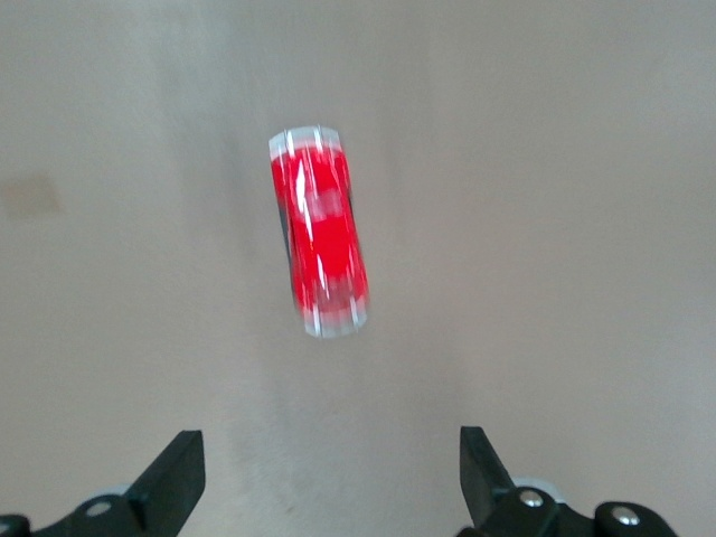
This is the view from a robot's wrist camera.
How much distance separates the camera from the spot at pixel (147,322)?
That's 26 cm.
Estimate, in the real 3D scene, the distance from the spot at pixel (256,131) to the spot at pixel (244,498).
My estimate is 24 cm.
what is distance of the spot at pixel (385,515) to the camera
Close to 30 cm.
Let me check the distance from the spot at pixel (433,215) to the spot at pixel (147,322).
Straight line: 19 cm.
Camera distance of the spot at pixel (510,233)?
Depth: 30 cm.
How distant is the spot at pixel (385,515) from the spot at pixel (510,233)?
Estimated: 22 cm.
